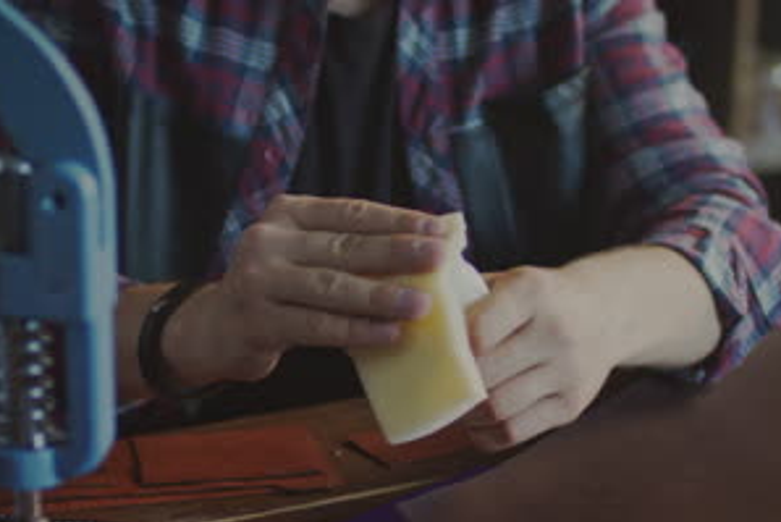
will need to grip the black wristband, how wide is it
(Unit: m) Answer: 0.012 meters
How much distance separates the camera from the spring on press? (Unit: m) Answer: 0.853 meters
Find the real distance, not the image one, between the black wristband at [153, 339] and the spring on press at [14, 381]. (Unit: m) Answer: 0.322 meters
